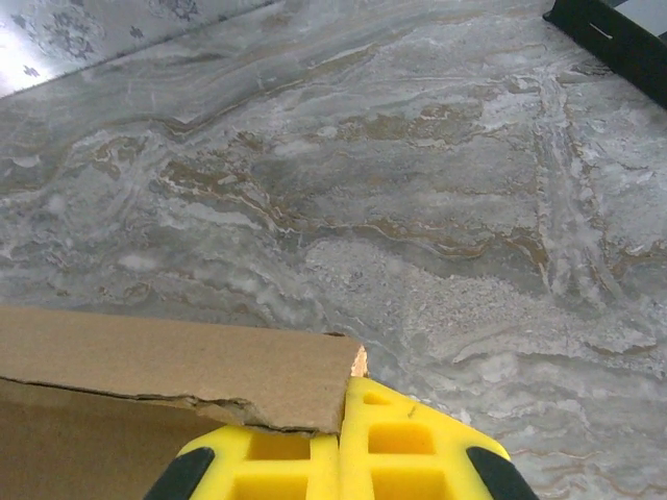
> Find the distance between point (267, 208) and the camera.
12.7 in
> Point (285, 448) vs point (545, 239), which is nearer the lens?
point (285, 448)
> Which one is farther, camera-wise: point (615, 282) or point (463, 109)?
point (463, 109)
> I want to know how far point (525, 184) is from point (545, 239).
1.8 in
